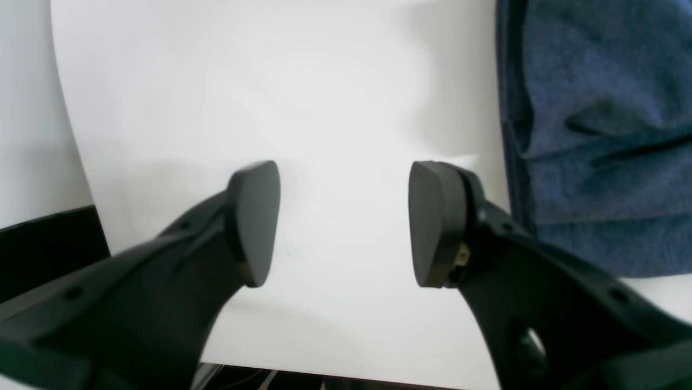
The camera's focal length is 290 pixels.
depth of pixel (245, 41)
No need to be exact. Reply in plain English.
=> Pixel (245, 41) sits about 22 centimetres away.
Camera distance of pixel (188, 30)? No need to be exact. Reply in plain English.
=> 23 centimetres, roughly.
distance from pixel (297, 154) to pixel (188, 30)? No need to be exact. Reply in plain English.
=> About 13 centimetres.
